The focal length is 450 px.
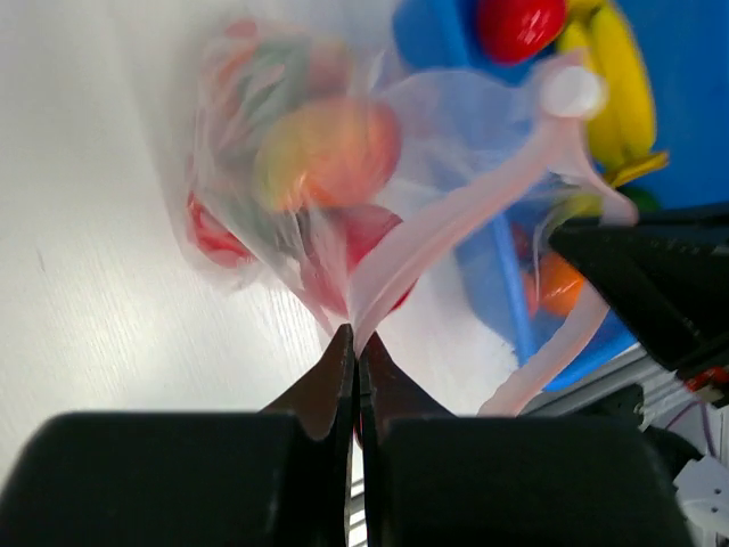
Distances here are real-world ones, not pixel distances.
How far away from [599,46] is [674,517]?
1.649 ft

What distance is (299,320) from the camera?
430mm

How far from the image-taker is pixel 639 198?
485mm

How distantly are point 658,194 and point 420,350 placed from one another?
0.324m

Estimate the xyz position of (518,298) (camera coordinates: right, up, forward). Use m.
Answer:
(0.119, -0.016, 0.347)

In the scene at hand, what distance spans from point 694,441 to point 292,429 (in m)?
0.920

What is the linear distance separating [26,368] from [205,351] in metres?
0.136

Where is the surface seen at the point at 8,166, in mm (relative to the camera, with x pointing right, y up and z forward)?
(-261, 81, 321)

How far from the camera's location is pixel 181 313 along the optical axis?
15.25 inches

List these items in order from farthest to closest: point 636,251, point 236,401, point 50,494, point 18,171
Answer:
point 236,401 > point 18,171 > point 636,251 > point 50,494

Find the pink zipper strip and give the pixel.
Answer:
(456,233)

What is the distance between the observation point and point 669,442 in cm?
50.6

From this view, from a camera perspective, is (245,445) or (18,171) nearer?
(245,445)

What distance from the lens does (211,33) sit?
351 millimetres

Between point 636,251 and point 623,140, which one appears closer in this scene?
point 636,251

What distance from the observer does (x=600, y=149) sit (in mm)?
475

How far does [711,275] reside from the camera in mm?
175

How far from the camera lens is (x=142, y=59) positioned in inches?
13.30
